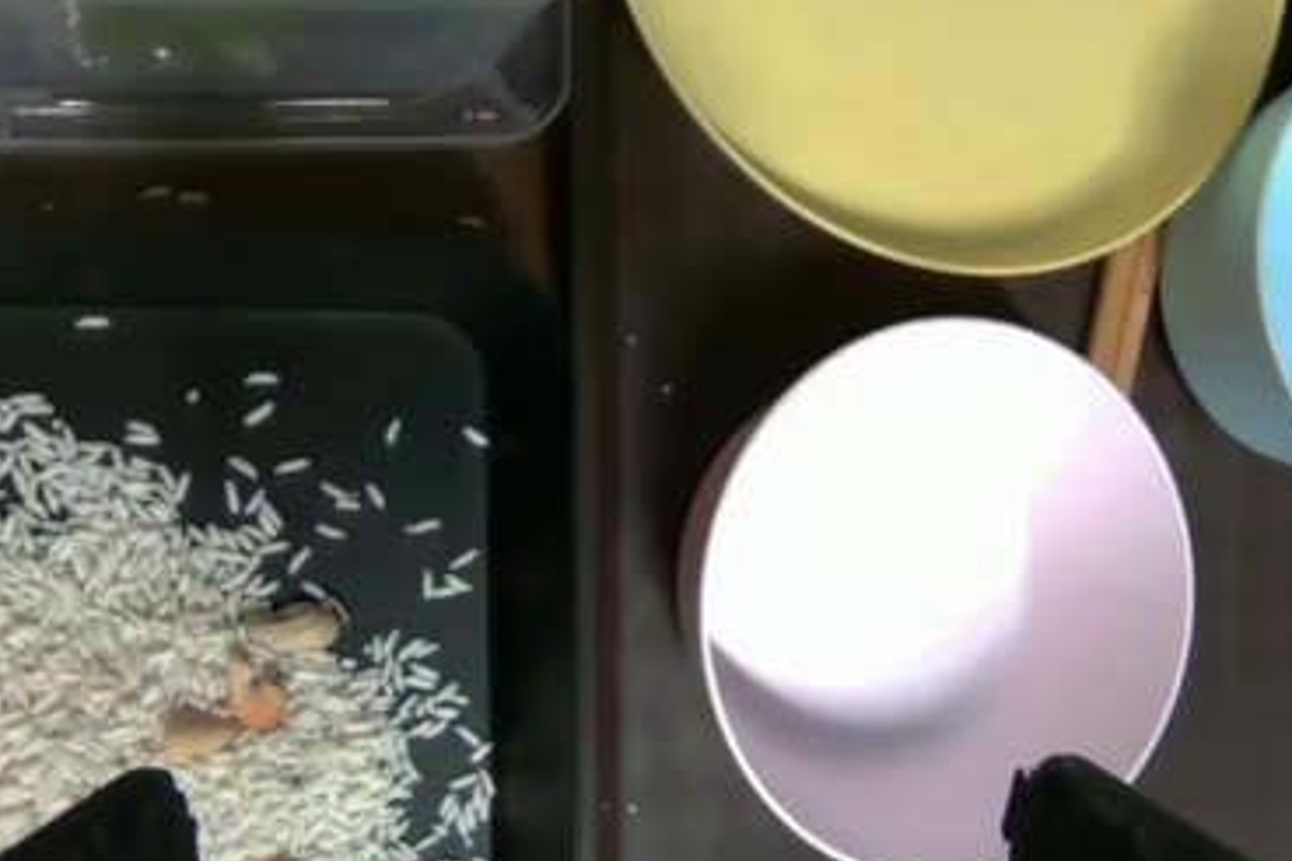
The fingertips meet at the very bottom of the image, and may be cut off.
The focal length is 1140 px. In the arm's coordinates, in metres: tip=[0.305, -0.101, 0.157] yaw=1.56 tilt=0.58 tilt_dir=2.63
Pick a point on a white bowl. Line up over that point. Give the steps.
White bowl: pixel (940, 544)
Spot straight below the gripper: (368, 603)
Error right in the image ≈ 0.142 m
Error up in the image ≈ 0.012 m
Image right, in the arm's axes = (cos(yaw), sin(yaw)) = (cos(1.56), sin(1.56)) = (0.011, 1.000)
Image up, in the arm's axes = (-sin(yaw), cos(yaw)) = (-1.000, 0.011)
Move = error right * image right + error up * image up = 0.142 * (0.011, 1.000) + 0.012 * (-1.000, 0.011) = (-0.010, 0.142) m
Target = tip + move = (0.305, -0.101) + (-0.010, 0.142) = (0.295, 0.041) m
Length of the move = sqrt((-0.010)^2 + 0.142^2) = 0.142 m
Lined up to begin with (within 0.02 m)? 0.142 >= 0.02, so no
